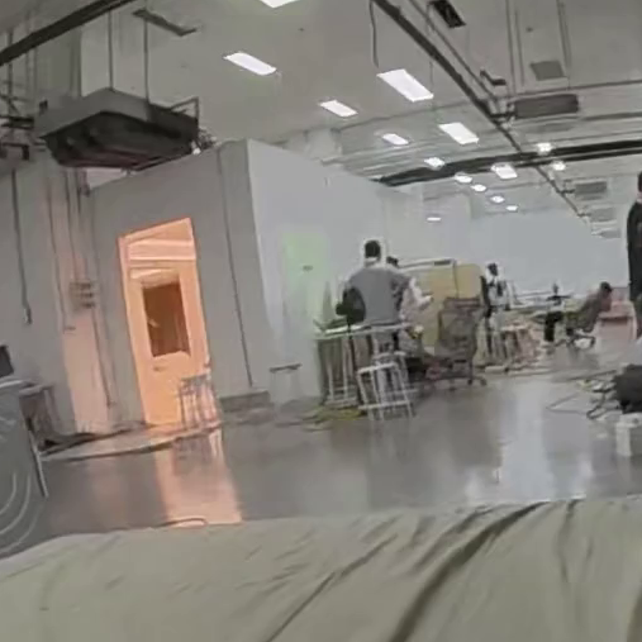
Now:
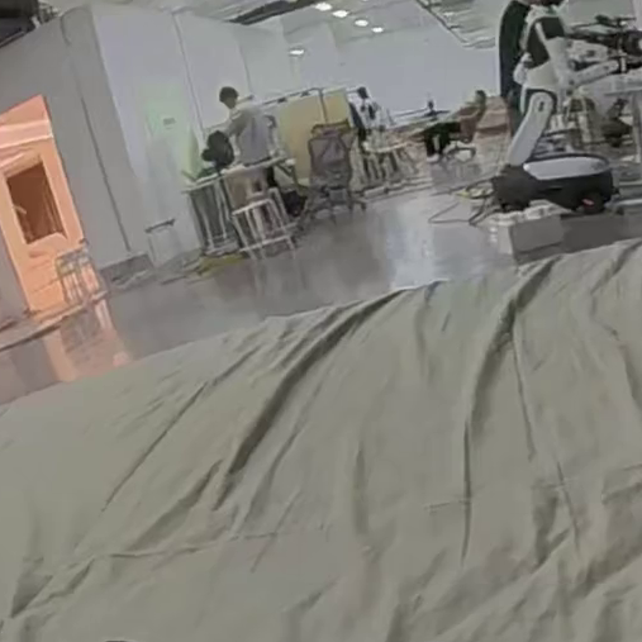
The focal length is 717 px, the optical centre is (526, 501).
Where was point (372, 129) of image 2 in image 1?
[499, 307]
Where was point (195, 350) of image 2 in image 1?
[321, 527]
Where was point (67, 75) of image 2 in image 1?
[216, 204]
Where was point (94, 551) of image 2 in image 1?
out of view
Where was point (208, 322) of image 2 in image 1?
[319, 475]
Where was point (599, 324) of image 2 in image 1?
out of view
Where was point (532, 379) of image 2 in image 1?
out of view
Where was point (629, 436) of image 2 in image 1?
out of view
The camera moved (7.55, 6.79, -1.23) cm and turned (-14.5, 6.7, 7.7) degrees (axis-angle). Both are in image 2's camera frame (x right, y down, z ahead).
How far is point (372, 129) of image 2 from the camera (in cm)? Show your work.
Match in image 1: (499, 307)
Lens distortion: too large to triangulate
Depth ≈ 622.8 cm
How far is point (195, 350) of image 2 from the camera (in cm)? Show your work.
Match in image 1: (321, 527)
Lens distortion: too large to triangulate
Depth ≈ 119.0 cm
